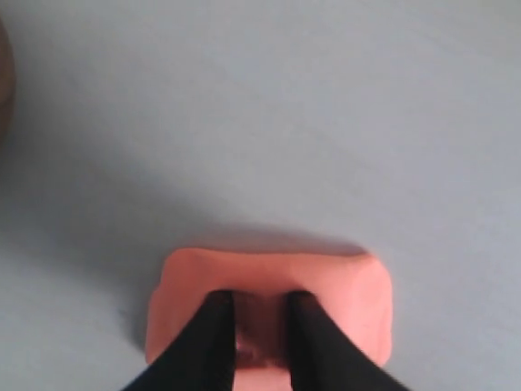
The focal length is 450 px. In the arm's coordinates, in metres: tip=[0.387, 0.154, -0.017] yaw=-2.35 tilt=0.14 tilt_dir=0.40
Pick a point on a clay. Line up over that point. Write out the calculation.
Clay: at (355, 286)
Where the gripper would land: (263, 326)
Gap right in the image ≈ 0.023 m
Gap up in the image ≈ 0.013 m
Image right, in the arm's axes = (cos(yaw), sin(yaw)) = (cos(-2.35), sin(-2.35)) = (-0.703, -0.711)
Image up, in the arm's axes = (-sin(yaw), cos(yaw)) = (0.711, -0.703)
Move = gap right × image right + gap up × image up = 0.023 × (-0.703, -0.711) + 0.013 × (0.711, -0.703) = (-0.007, -0.025) m
Target = tip + move = (0.387, 0.154) + (-0.007, -0.025) = (0.380, 0.129) m
Distance to move = √((-0.007)² + (-0.025)²) = 0.026 m
Lined up already (within 0.02 m)? 0.026 ≥ 0.02, so no
